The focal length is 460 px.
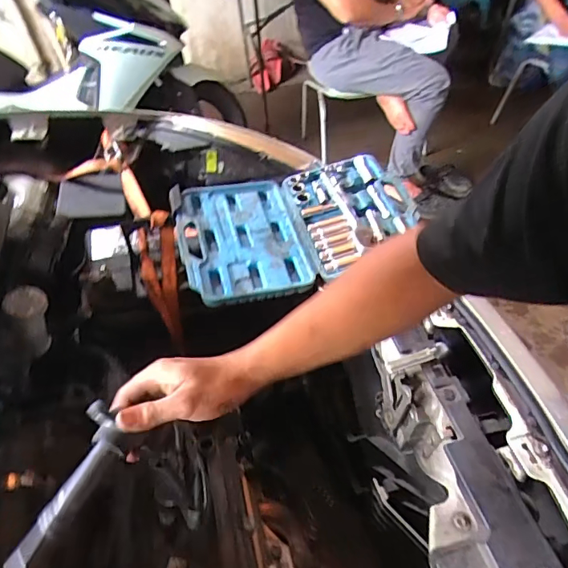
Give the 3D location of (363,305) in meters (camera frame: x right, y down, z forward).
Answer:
(0.076, 0.020, 0.436)

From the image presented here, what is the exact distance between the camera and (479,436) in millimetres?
545

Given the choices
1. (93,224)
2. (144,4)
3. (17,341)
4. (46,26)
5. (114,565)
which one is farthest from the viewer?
(46,26)

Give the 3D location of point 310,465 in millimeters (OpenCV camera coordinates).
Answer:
(46, 311, 786)

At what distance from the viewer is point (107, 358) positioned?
2.282ft

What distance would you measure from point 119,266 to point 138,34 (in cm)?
129.1

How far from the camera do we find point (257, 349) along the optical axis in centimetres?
44.9

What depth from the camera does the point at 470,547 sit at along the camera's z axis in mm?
477

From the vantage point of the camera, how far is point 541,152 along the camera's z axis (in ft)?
0.91

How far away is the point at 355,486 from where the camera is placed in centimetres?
75.6

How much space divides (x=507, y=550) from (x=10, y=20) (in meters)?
2.77

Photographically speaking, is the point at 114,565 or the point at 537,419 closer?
the point at 114,565

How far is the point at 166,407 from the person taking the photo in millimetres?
406

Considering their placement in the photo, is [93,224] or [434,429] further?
[93,224]

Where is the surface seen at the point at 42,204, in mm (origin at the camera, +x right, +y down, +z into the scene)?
(-458, -151, 869)

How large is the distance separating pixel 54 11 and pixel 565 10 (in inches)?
78.48

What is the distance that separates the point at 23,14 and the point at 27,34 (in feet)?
0.26

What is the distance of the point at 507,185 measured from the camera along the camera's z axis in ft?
1.05

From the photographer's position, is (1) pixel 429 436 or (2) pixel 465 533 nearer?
(2) pixel 465 533

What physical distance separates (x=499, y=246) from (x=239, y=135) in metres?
0.71

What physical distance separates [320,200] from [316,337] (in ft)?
1.35

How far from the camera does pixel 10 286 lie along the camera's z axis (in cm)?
69.7

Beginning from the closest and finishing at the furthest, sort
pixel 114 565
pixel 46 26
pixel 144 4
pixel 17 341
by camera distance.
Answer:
pixel 114 565, pixel 17 341, pixel 144 4, pixel 46 26
